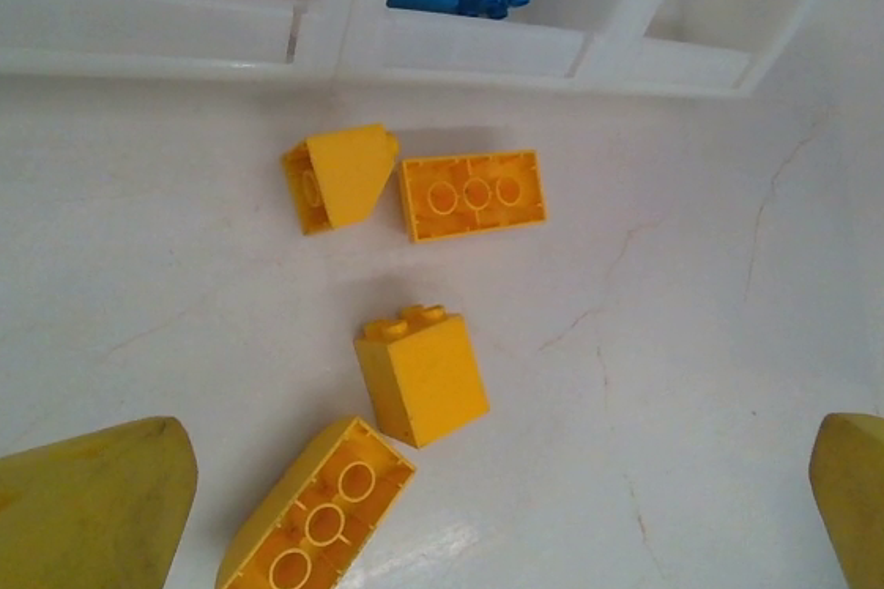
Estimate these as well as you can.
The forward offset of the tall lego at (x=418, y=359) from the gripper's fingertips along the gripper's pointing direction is 0.104 m.
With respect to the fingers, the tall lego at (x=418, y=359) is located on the left.
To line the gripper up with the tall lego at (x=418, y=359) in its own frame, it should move 0.028 m left and 0.066 m down.
